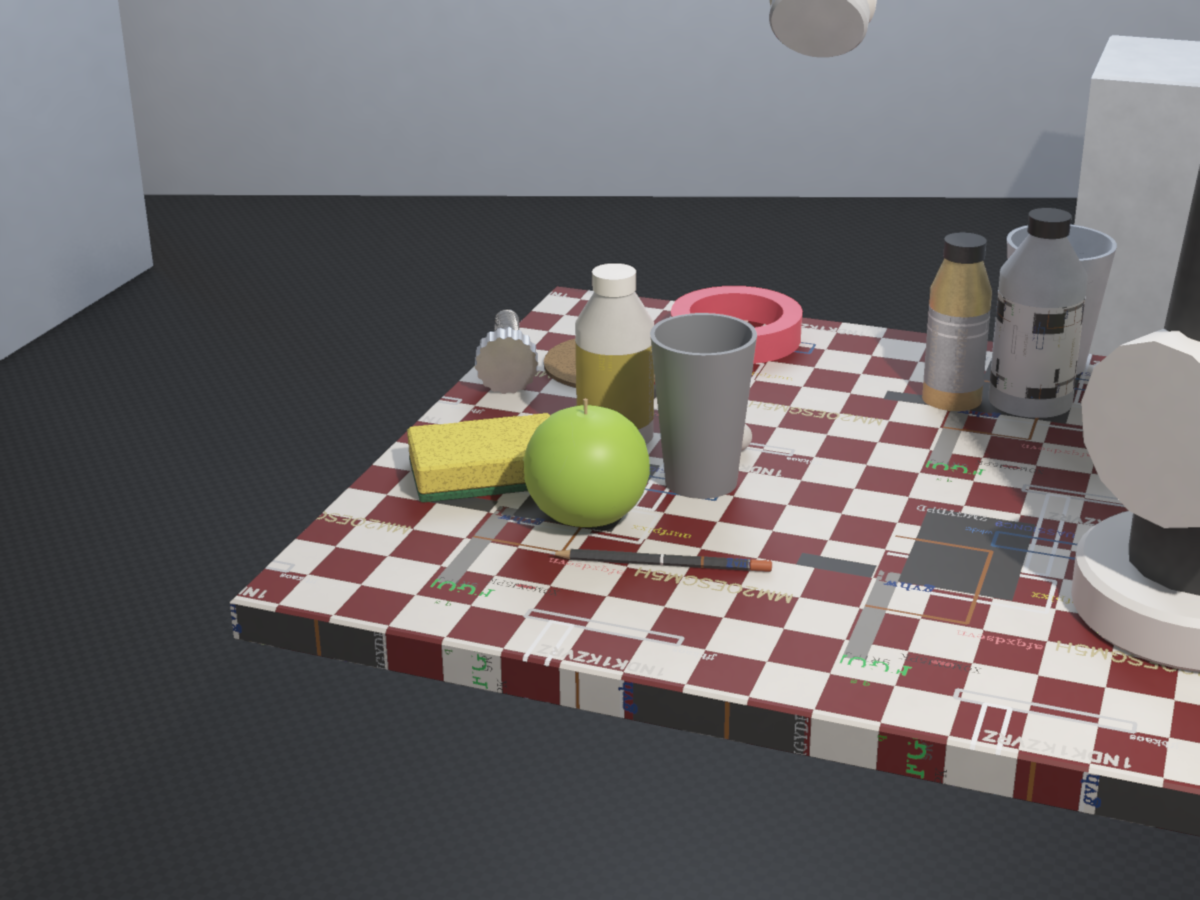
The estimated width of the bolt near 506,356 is 0.05 m.
